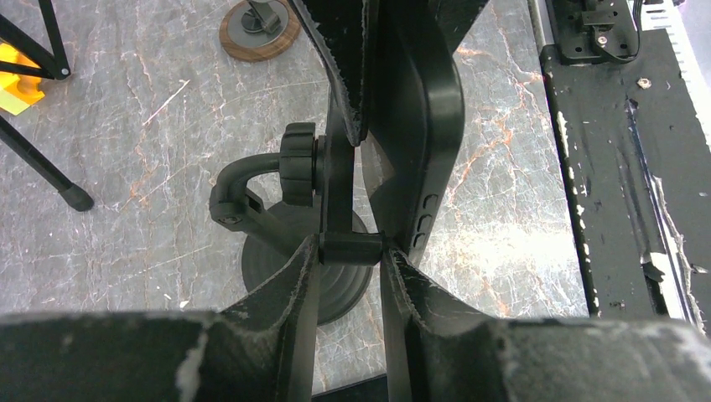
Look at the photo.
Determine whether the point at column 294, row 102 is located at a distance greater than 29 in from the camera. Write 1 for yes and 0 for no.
0
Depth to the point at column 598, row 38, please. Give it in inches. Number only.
13.4
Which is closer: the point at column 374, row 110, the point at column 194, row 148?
point at column 374, row 110
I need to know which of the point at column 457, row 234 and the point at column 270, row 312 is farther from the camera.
point at column 457, row 234
